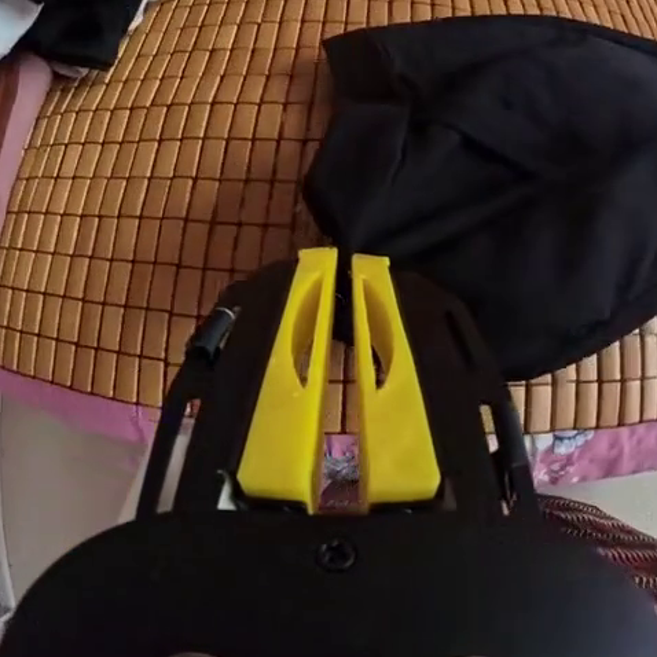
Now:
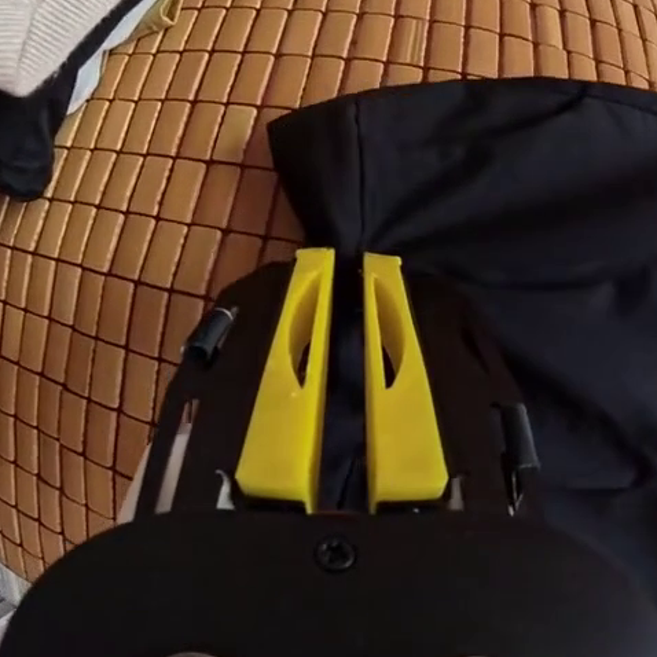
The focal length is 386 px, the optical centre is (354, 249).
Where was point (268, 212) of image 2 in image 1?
[244, 65]
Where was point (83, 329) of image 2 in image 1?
[127, 140]
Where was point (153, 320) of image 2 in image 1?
[176, 123]
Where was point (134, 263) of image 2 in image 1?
[165, 99]
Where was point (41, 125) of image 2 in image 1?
[121, 22]
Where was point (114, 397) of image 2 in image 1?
[145, 171]
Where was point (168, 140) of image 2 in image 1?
[186, 44]
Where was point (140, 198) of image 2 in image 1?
[170, 70]
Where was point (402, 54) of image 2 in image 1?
out of view
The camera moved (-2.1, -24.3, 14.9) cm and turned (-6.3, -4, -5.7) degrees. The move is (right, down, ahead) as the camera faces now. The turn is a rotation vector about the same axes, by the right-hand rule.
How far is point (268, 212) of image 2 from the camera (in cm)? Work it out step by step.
In image 1: (244, 65)
Lens distortion: too large to triangulate
Depth ≈ 23.8 cm
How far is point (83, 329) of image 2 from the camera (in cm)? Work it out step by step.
In image 1: (127, 140)
Lens distortion: too large to triangulate
Depth ≈ 22.9 cm
